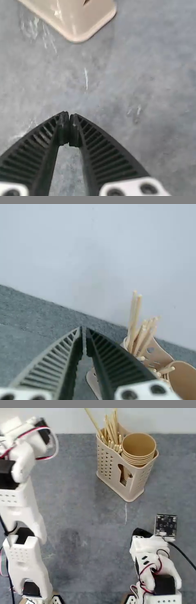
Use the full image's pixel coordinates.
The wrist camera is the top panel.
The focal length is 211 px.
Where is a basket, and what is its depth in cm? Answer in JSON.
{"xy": [67, 3], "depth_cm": 20.0}
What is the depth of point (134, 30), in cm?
23.1
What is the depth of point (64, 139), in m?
0.12
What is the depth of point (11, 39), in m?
0.25
